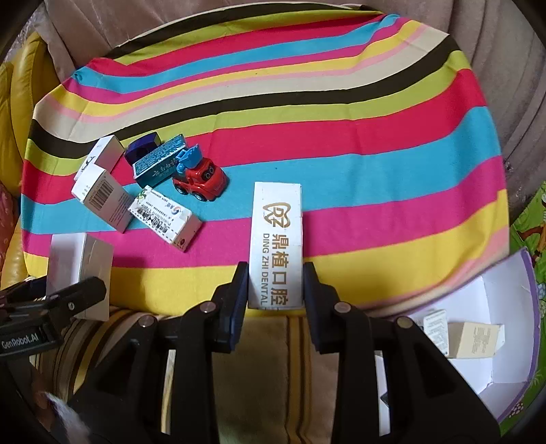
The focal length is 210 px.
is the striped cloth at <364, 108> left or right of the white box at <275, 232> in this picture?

right

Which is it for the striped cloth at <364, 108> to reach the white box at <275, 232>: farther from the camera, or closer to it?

closer

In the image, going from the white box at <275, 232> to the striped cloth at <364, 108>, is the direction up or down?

up

